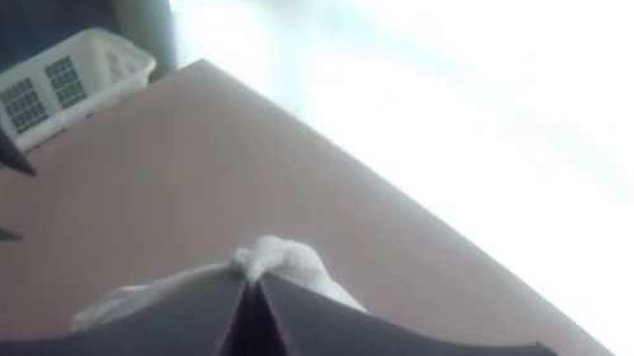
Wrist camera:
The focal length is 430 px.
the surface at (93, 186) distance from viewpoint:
0.628 metres.
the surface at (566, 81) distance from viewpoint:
0.493 metres.
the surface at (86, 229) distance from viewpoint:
0.571 metres.
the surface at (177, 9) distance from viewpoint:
1.127 metres.
